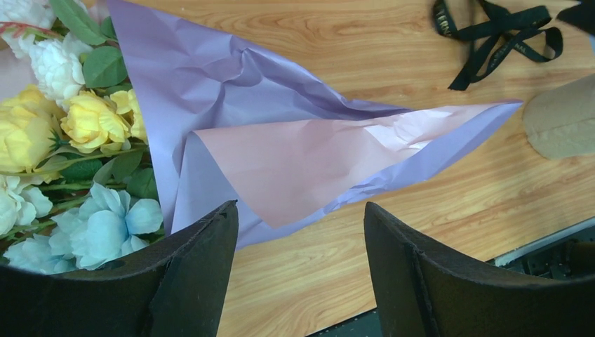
[INFO] point (520, 94) vs point (98, 31) farther: Point (520, 94)
[INFO] point (229, 41) vs point (435, 308) closest: Point (435, 308)
[INFO] point-to-point distance point (109, 156)–point (98, 31): 11.2 centimetres
[INFO] farther object (point (109, 156) | point (381, 112)): Point (381, 112)
